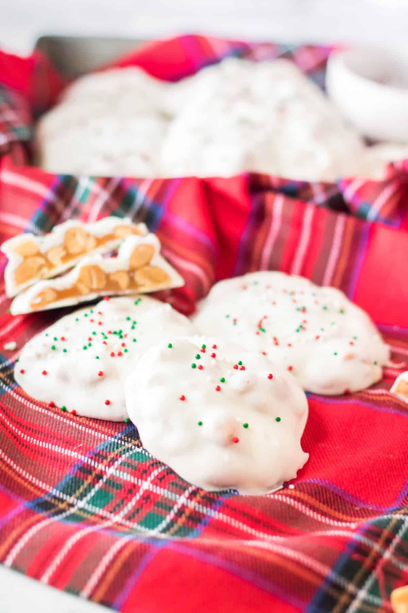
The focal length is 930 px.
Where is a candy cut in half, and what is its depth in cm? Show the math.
Position in the image: (104, 277)
Opposite edges: (11, 304), (165, 260)
Span in pixels = sqrt((165 - 11)^2 + (304 - 260)^2) = 160 px
Physical span ≈ 5.4 cm
Distance = focal length * physical span / span in pixels = 930 * 5.4 / 160 = 31.4 cm
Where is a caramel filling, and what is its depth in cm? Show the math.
Position in the image: (111, 281)
Opposite edges: (31, 300), (161, 268)
Span in pixels = sqrt((161 - 31)^2 + (300 - 268)^2) = 134 px
Physical span ≈ 4.5 cm
Distance = focal length * physical span / span in pixels = 930 * 4.5 / 134 = 31.2 cm
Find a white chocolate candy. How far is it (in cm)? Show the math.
Position in the image: (297, 328)
Opposite edges: (209, 294), (385, 363)
Span in pixels = sqrt((385 - 209)^2 + (363 - 294)^2) = 189 px
Physical span ≈ 6.4 cm
Distance = focal length * physical span / span in pixels = 930 * 6.4 / 189 = 31.5 cm
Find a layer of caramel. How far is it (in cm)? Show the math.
Position in the image: (62, 252)
Opposite edges: (14, 271), (134, 227)
Span in pixels = sqrt((134 - 14)^2 + (271 - 227)^2) = 128 px
Physical span ≈ 4.4 cm
Distance = focal length * physical span / span in pixels = 930 * 4.4 / 128 = 32.0 cm
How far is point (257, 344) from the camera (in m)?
0.302
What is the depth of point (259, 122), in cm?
39.1
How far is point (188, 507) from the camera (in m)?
0.259
